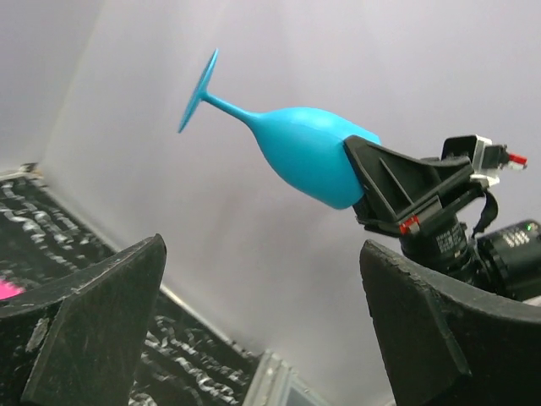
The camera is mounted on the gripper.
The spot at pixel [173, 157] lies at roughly 71.7 cm from the camera.
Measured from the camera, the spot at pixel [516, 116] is 51.1 cm away.
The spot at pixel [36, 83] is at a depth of 68.3 cm.
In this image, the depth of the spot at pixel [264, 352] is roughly 79.9 cm.
